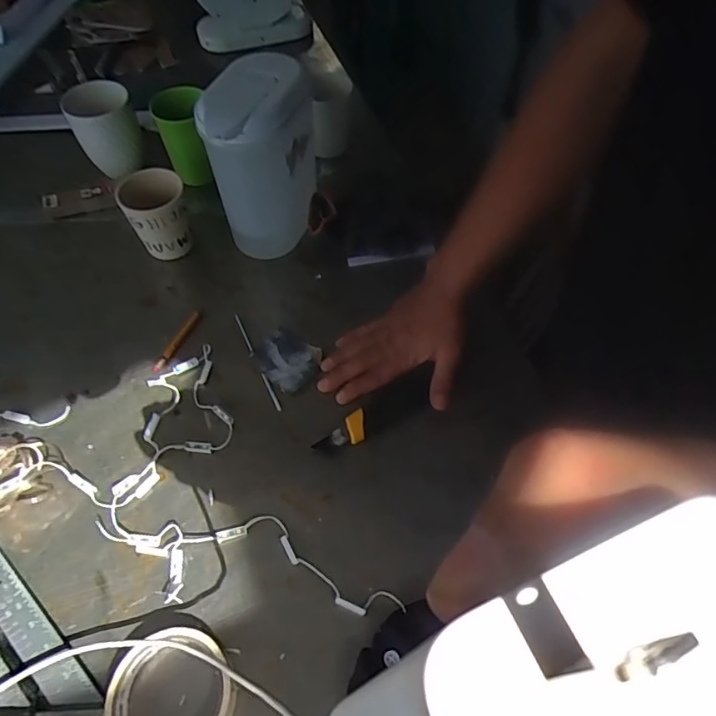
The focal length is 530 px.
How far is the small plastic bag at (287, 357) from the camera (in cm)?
57.7
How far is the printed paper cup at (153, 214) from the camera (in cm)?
63.5
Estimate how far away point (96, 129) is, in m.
0.683
